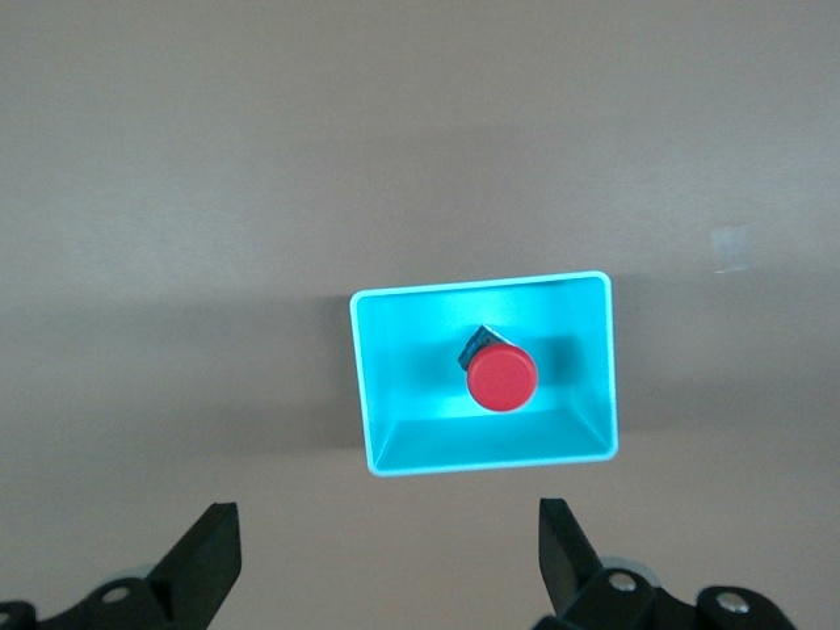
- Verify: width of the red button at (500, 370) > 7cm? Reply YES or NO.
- NO
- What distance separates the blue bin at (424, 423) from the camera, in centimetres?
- about 36.4cm
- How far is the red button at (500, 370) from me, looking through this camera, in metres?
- about 0.272m
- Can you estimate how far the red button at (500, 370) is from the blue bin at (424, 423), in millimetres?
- about 110mm
